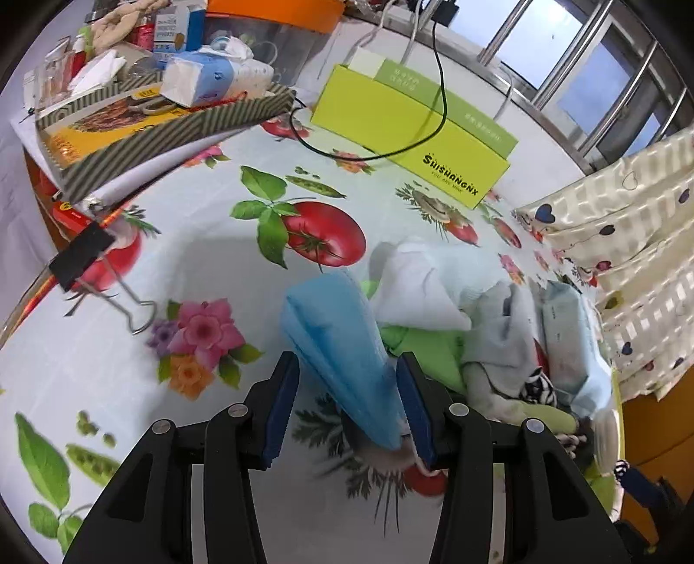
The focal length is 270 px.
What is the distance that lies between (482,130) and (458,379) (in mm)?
305

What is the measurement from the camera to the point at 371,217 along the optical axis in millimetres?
232

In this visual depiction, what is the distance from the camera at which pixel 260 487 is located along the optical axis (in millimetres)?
92

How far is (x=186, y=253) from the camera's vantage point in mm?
141

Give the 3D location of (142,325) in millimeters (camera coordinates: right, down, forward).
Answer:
(-105, 17, 108)

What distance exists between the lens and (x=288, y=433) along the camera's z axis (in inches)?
4.41

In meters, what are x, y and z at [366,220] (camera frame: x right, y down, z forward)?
(0.019, -0.061, 0.226)

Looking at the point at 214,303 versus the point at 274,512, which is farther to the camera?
the point at 214,303

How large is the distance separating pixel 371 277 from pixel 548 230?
53.8 cm

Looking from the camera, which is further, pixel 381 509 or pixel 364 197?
pixel 364 197

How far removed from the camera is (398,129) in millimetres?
299

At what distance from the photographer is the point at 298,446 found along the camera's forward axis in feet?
0.361

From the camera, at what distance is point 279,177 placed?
215mm

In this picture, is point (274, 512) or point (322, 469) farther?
point (322, 469)

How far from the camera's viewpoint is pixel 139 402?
0.089m

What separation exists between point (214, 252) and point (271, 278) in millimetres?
40

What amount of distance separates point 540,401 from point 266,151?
33.2cm

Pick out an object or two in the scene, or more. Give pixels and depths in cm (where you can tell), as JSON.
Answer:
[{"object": "grey cloth", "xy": [508, 330], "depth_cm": 14.6}, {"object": "green cloth", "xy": [430, 352], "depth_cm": 15.8}, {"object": "folded light-blue cloth", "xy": [338, 330], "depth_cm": 9.7}, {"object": "white cloth", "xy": [417, 286], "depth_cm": 14.4}, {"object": "binder clip", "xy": [87, 260]}]
